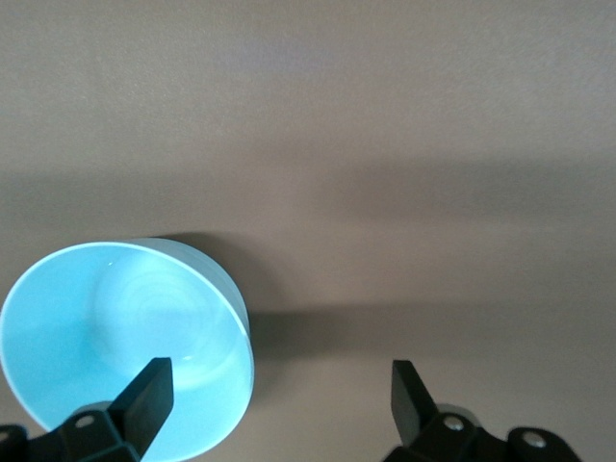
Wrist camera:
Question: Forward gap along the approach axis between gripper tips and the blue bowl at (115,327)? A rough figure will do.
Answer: 5 centimeters along the approach axis.

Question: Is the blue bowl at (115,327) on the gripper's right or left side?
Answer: Left for the blue bowl at (115,327).

